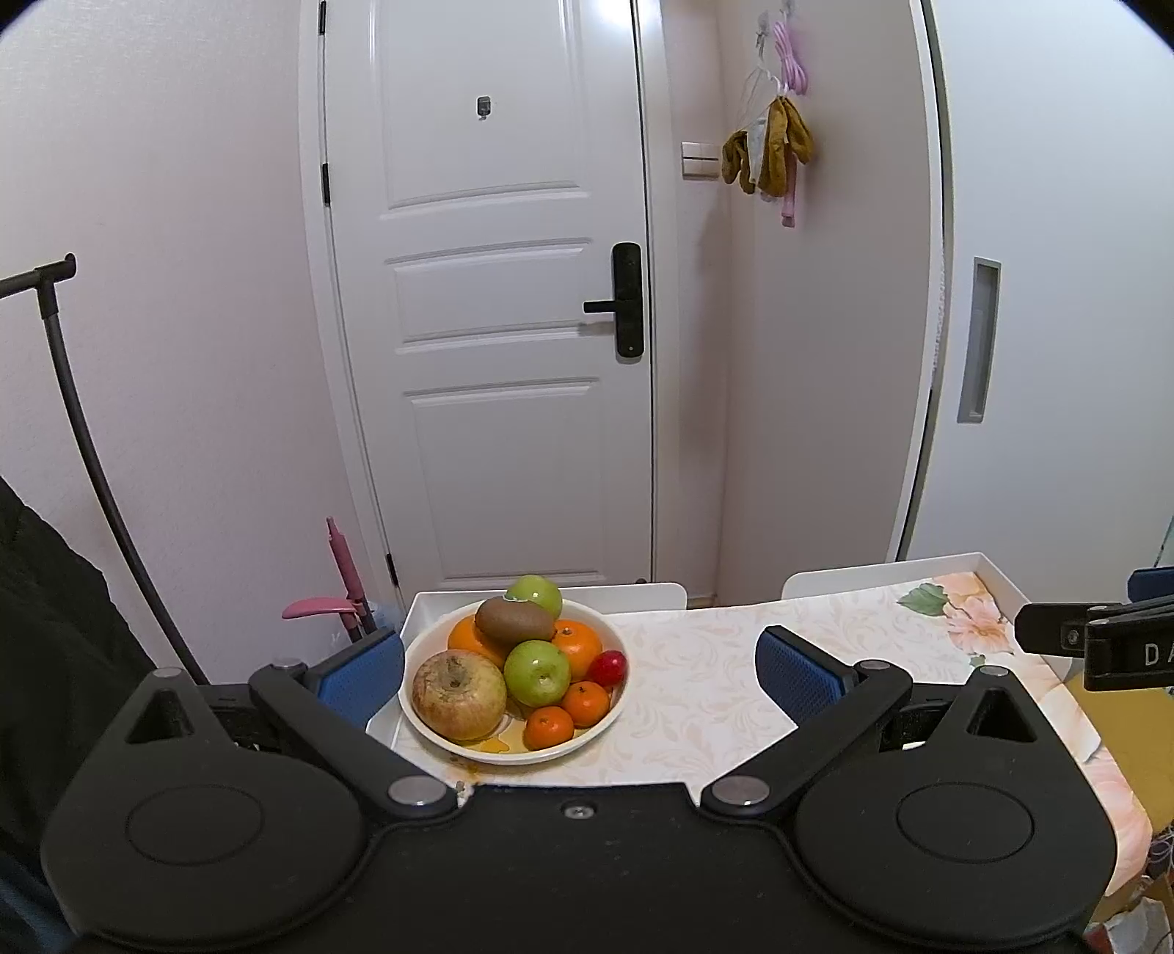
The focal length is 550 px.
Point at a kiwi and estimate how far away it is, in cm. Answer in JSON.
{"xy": [507, 621], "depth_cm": 41.7}
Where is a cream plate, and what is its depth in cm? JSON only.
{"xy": [507, 730], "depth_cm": 40.4}
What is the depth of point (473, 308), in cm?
119.5
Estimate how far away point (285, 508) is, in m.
1.028
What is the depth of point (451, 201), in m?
1.077
